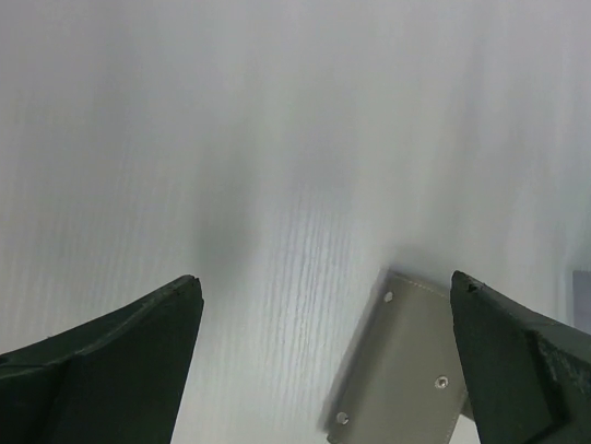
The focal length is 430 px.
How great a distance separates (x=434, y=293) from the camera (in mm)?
245

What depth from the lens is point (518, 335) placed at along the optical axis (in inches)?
3.59

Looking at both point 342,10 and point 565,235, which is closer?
point 342,10

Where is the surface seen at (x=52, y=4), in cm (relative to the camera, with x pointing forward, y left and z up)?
(19.2, 10.5, 9.4)

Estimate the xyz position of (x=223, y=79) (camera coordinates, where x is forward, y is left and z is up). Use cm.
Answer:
(21.8, 3.6, 7.2)

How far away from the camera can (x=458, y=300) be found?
134mm

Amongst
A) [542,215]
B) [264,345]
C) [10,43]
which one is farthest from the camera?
[542,215]

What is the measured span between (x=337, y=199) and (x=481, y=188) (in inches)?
4.18

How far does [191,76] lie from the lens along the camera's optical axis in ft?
0.698

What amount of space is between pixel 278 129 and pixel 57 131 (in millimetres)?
102

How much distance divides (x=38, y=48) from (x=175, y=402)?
0.162m

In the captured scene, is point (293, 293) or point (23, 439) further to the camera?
point (293, 293)

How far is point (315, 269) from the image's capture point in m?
0.239

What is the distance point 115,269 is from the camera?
20.5 cm

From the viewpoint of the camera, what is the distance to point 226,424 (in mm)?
225

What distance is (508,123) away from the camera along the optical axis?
0.923 feet

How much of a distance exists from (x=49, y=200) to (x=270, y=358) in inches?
5.20

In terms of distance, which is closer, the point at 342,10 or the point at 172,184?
the point at 172,184

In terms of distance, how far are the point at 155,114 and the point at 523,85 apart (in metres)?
0.240

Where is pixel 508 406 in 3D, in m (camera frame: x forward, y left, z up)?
(0.096, -0.050, -0.043)

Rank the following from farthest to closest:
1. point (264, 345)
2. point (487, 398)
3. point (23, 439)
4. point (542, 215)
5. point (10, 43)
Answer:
point (542, 215) → point (264, 345) → point (10, 43) → point (487, 398) → point (23, 439)

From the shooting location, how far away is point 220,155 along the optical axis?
0.219 metres

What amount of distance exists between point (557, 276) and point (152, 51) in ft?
1.004
